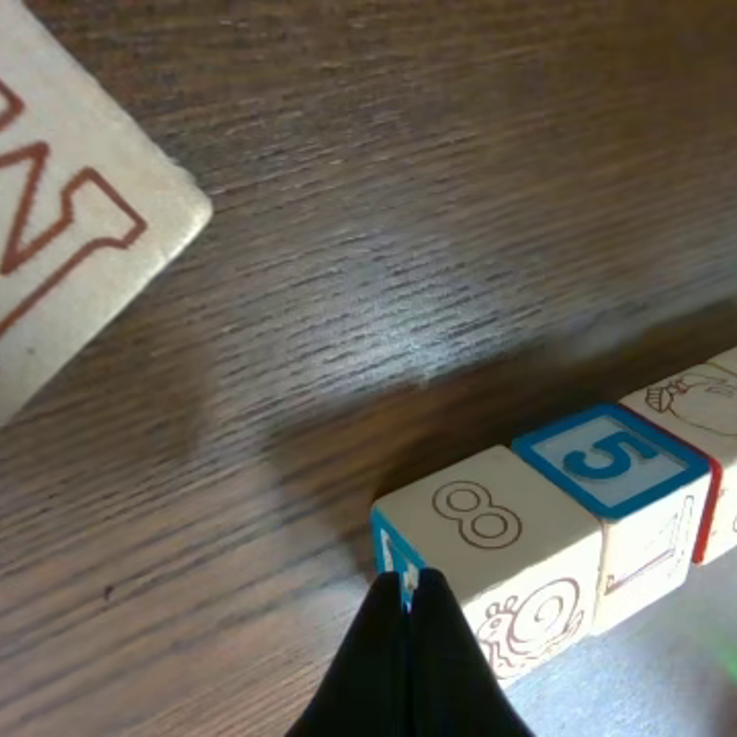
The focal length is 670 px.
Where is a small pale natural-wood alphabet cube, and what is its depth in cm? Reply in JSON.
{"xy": [480, 523], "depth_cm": 11.8}
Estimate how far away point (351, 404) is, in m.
0.115
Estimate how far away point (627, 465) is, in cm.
13.1
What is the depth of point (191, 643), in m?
0.118
